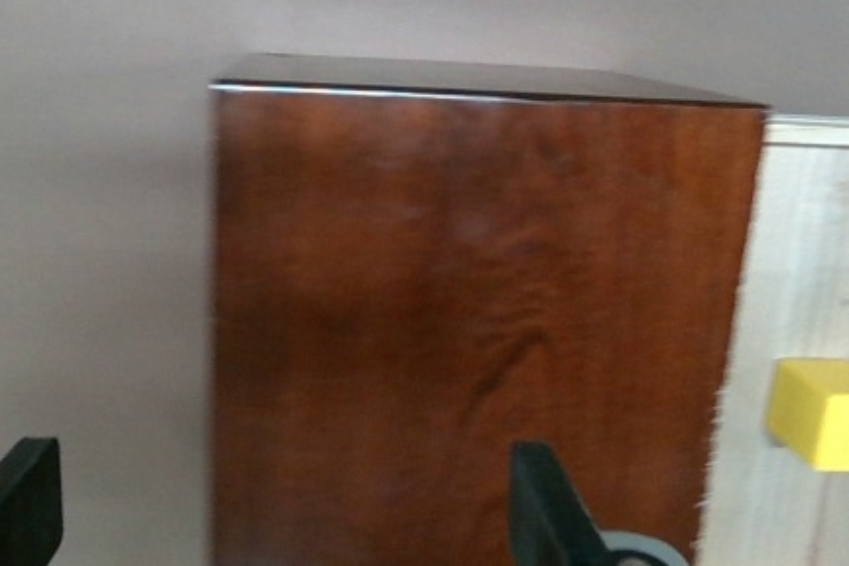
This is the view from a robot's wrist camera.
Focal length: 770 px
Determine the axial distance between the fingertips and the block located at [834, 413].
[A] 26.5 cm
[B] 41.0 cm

[A]

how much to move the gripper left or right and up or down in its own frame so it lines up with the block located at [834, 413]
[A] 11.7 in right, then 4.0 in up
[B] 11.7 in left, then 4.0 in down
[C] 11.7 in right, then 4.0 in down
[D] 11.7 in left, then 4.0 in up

[C]

